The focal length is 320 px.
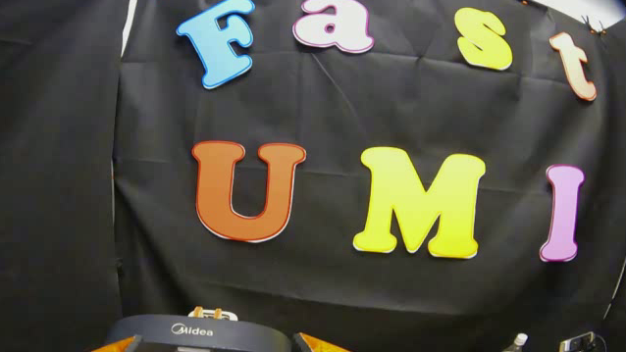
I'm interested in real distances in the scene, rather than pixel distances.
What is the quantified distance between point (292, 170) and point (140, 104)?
1.694 ft

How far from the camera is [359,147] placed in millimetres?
772

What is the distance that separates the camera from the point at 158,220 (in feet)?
2.603

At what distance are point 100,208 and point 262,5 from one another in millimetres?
852

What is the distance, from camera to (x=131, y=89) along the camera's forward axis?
81.7 centimetres

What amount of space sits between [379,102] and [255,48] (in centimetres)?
37.8

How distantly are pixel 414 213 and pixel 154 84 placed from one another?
2.757 feet

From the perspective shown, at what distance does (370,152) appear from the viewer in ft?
2.506

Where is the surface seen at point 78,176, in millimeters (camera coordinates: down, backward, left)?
(-13, -685, 634)

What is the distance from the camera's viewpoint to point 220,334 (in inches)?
8.37

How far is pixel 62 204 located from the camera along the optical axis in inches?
24.95

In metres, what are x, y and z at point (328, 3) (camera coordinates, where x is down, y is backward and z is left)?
(-0.570, -0.791, -0.081)

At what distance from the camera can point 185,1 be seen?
83.5 cm

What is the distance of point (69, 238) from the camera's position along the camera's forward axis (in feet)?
2.119

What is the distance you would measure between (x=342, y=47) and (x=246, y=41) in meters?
0.270

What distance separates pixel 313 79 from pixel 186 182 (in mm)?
471

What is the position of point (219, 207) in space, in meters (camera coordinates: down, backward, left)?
(0.093, -0.791, 0.245)

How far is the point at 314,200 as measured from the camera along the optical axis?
77.1 centimetres
